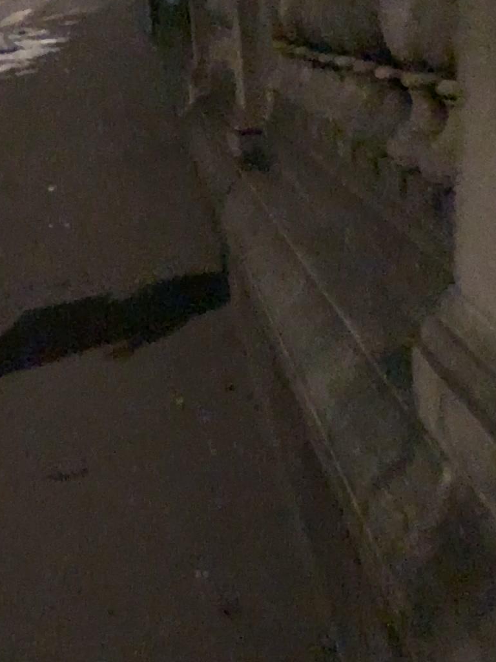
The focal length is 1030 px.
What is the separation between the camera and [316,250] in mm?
2696

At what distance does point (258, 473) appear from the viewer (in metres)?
2.72

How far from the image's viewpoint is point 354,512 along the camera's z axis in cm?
163

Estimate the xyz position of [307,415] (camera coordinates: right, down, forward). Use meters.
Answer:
(0.12, 0.17, 2.01)

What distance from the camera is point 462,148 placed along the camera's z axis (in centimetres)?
156

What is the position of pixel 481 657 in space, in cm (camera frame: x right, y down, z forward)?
(26, 36, 110)

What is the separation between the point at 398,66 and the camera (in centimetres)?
232

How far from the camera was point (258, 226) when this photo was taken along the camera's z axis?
3338 mm

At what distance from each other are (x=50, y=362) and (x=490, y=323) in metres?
2.63

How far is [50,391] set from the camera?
11.3 ft

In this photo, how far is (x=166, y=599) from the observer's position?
224 cm

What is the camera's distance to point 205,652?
2.04 m

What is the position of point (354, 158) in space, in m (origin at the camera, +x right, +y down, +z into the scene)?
(0.27, -0.43, 2.60)
